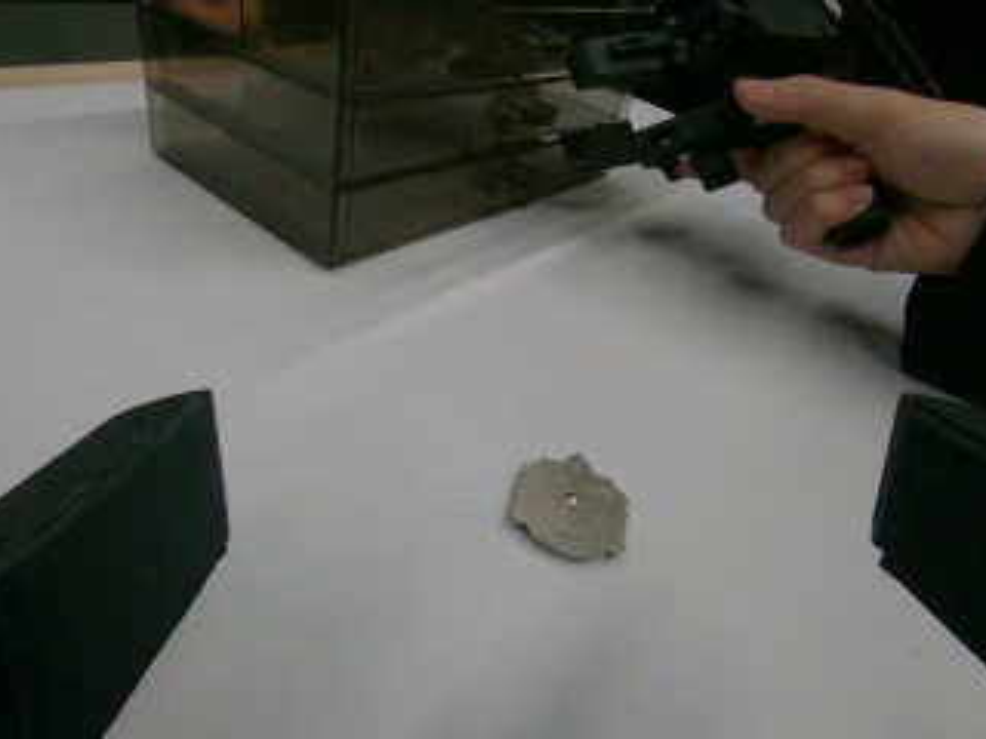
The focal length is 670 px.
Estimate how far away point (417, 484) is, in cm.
19.7
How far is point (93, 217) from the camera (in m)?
0.28
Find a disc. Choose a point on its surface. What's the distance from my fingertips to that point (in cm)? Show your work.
Where the fingertips would meet: pixel (550, 408), depth ≈ 11.2 cm
Disc: pixel (568, 509), depth ≈ 19.7 cm
Forward = object depth - fingertip depth = 19.7 - 11.2 = 8.5 cm
Right of the fingertips ≈ 1.3 cm
Down from the fingertips ≈ 3.5 cm
Straight-line distance = √(forward² + right² + down²) = √(8.5² + 1.3² + 3.5²) = 9.3 cm
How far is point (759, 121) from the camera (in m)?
0.32
